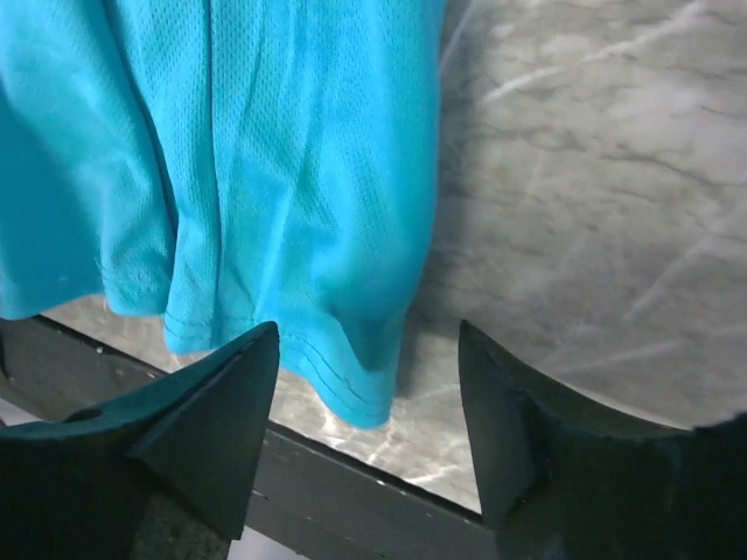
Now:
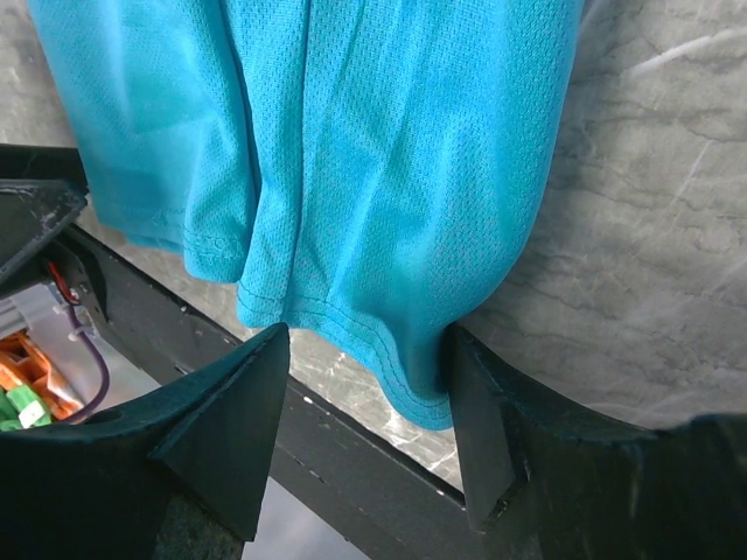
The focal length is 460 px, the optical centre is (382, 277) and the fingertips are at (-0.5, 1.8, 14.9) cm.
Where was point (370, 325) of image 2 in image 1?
[298, 334]
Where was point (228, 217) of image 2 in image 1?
[148, 251]
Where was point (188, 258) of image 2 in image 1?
[110, 296]
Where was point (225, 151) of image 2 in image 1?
[139, 187]
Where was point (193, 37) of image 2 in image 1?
[94, 82]
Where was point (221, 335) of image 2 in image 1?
[144, 370]
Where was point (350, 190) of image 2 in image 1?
[265, 214]
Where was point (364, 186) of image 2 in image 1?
[277, 209]
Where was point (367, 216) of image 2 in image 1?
[283, 236]
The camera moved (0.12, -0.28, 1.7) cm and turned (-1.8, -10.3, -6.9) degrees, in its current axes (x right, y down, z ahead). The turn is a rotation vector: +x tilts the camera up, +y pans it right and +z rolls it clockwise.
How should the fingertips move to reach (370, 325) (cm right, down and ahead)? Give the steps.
In image 1: (298, 334)
Lens distortion: small
With the camera's turn undone = (298, 334) rotated by (1.8, 10.3, 6.9) degrees = (376, 313)
Parallax in y = 313 - 325 = -12 px
Pixels from centre = 313 - 277 = 36 px
Depth = (focal length × move down - pixels from centre × move ahead) / parallax = (460 × (-0.28) - 36 × 1.7) / (-12) = (-128.8 - 61.2) / (-12) = -190 / (-12) = 15.8 cm
Right of the camera = (x - centre x) × depth / focal length = (370 - 382) × 15.8 / 460 = -0.4 cm
Down from the camera = (y - centre y) × depth / focal length = (325 - 277) × 15.8 / 460 = 1.6 cm
Offset = (right, down, depth) - fingertips = (-0.4, 1.6, 15.8) - (-0.5, 1.8, 14.9) = (0.1, -0.2, 0.9) cm
Between the fingers? maybe
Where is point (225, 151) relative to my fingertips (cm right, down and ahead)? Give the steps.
In image 1: (139, 187)
Lens distortion: small, but there's too little parallax to triangulate reliably
Depth by eye ≈ 15.5 cm
Right of the camera = (x - centre x) × depth / focal length = (225 - 382) × 15.5 / 460 = -5.3 cm
Down from the camera = (y - centre y) × depth / focal length = (151 - 277) × 15.5 / 460 = -4.2 cm
Offset = (right, down, depth) - fingertips = (-5.3, -4.2, 15.5) - (-0.5, 1.8, 14.9) = (-4.8, -6.0, 0.6) cm
Between the fingers? no
